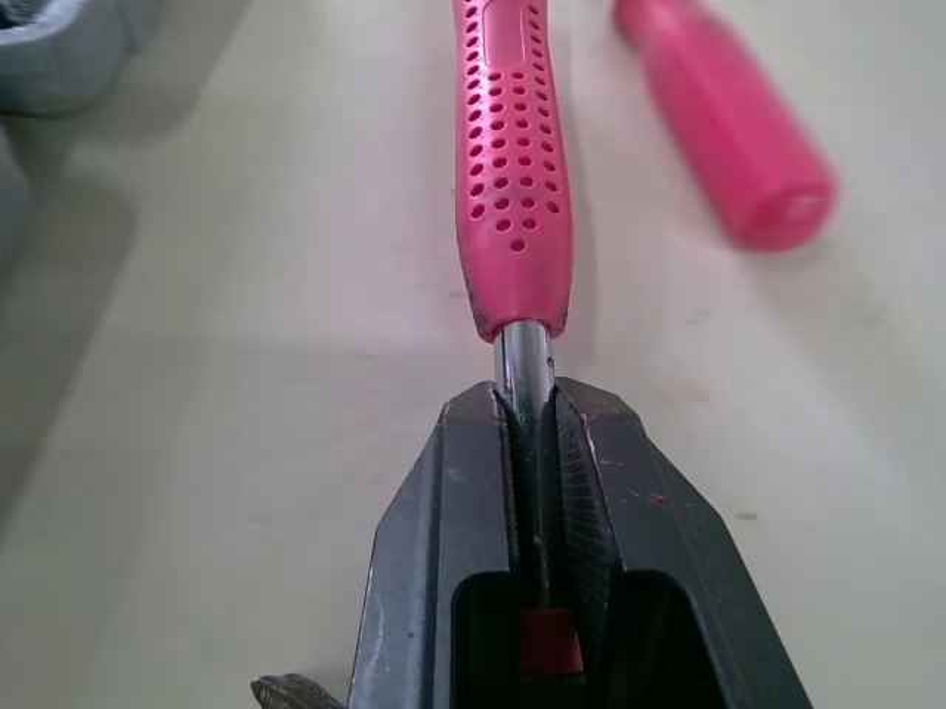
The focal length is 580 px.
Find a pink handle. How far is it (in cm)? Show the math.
Pixel: (513, 206)
Opposite edges: (457, 171), (565, 165)
Size in the image = √((565 - 457)² + (171 - 165)²) = 108 px
Actual size ≈ 2.1 cm
Depth = focal length · actual size / size in the image = 580 · 2.1 / 108 = 11.3 cm
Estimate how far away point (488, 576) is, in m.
0.057
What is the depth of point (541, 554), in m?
0.078
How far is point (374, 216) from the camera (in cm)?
13.5
